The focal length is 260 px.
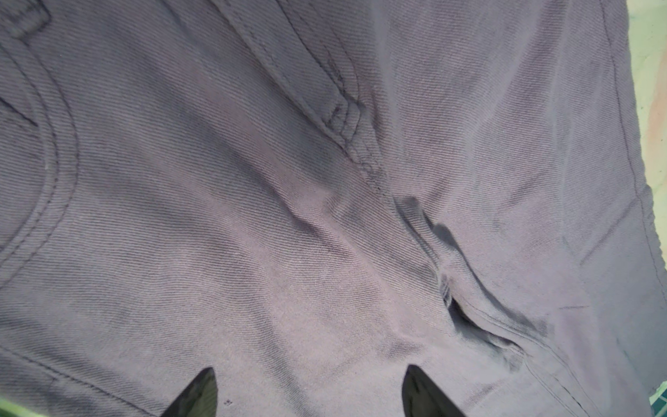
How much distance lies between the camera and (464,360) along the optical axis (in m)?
0.28

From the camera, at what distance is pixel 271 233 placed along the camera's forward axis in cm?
14.7

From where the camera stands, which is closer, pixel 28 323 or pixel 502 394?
pixel 28 323

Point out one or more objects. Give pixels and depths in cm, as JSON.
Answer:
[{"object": "cloth", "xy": [268, 214], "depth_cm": 14.3}]

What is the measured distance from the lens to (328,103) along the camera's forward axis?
142mm

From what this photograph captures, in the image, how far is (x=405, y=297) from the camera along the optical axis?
0.687ft

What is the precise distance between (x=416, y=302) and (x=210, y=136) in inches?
7.42

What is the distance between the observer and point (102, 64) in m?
0.10

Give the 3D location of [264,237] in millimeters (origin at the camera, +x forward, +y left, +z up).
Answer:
(146, 40, -16)

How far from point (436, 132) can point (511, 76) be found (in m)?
0.07

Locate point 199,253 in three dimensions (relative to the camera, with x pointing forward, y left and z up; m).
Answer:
(0.133, 0.072, -0.023)

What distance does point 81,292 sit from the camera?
11.3 cm

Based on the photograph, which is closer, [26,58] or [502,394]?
[26,58]

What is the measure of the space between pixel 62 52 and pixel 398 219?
0.601 feet

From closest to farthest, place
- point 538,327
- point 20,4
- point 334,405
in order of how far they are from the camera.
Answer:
point 20,4, point 334,405, point 538,327

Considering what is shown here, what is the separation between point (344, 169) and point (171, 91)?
0.09 metres

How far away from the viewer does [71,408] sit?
0.12m

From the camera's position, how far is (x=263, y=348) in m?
0.17
